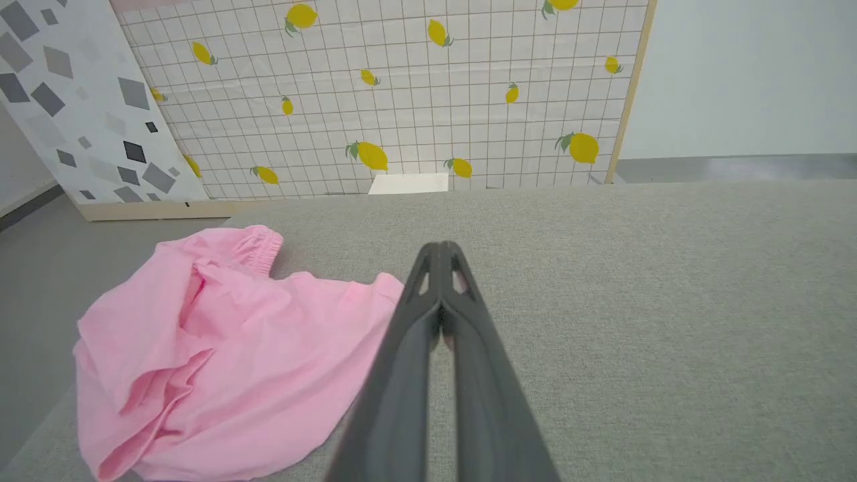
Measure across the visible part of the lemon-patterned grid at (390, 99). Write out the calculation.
Real size ≈ 121.4 cm
Edge pixels: (164, 99), (625, 99)
Apparent size = 625 - 164 = 461 px
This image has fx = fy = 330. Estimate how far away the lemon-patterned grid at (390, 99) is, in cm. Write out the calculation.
Distance from the camera = focal length × real size / apparent size = 330 × 121.4 / 461 = 86.9 cm
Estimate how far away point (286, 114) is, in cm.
87.9
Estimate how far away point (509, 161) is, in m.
0.917
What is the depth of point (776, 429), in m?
0.177
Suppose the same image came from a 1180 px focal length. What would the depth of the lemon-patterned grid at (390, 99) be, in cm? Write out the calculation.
Distance from the camera = focal length × real size / apparent size = 1180 × 121.4 / 461 = 310.7 cm
